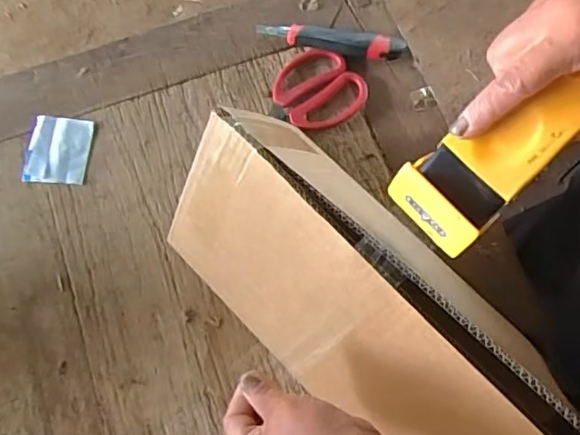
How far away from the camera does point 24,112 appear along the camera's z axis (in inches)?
24.41

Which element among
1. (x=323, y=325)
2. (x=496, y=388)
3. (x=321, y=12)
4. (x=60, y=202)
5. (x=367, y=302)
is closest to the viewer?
(x=496, y=388)

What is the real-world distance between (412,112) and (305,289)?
0.930ft

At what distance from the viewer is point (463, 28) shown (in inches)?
55.88

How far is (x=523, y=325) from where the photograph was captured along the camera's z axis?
0.546 metres

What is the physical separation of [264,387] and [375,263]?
12.5 cm

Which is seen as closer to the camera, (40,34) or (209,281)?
(209,281)

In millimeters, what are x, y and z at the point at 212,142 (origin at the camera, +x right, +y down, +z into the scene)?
(-64, -62, 456)

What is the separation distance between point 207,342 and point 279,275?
135 mm

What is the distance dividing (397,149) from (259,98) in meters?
0.169

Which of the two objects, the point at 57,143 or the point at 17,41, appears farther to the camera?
the point at 17,41

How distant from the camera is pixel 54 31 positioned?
4.498 feet

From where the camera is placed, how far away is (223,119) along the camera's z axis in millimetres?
437

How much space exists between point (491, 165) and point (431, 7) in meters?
1.251

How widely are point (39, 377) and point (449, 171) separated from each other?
44.2cm

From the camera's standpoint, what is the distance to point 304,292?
461 millimetres

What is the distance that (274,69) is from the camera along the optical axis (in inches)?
25.74

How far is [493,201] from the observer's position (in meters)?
0.346

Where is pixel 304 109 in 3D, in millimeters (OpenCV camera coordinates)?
(17, -124, 625)

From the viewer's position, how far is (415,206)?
0.355 m

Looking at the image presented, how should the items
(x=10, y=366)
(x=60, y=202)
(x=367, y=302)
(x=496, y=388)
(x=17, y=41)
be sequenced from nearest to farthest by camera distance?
(x=496, y=388) → (x=367, y=302) → (x=10, y=366) → (x=60, y=202) → (x=17, y=41)

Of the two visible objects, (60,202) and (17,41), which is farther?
(17,41)

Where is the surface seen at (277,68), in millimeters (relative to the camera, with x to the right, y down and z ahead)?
(-15, -179, 656)
